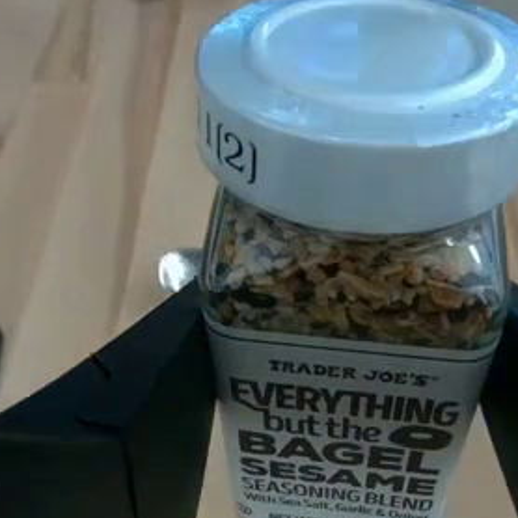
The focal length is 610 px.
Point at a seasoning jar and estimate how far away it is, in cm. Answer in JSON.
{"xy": [375, 86], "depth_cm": 6.8}
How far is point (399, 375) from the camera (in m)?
0.08
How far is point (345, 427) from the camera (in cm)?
9.0
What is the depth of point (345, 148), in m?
0.06
